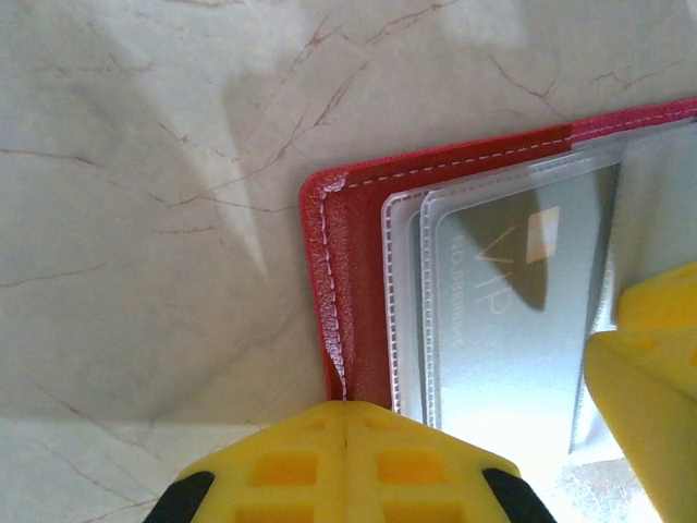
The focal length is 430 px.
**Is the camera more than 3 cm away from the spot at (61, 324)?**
yes

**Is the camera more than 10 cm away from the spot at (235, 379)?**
no

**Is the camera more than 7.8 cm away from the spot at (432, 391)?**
yes

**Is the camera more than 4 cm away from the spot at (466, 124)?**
yes

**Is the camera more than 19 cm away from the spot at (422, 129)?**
no

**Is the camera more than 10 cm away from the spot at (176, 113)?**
no

